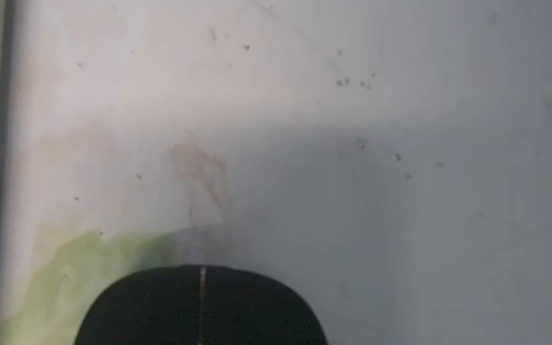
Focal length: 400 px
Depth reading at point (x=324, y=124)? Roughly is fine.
10 centimeters
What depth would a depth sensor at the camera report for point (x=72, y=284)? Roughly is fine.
9 centimeters
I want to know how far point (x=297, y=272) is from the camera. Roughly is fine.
10 centimeters
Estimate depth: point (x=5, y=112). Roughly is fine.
9 centimeters
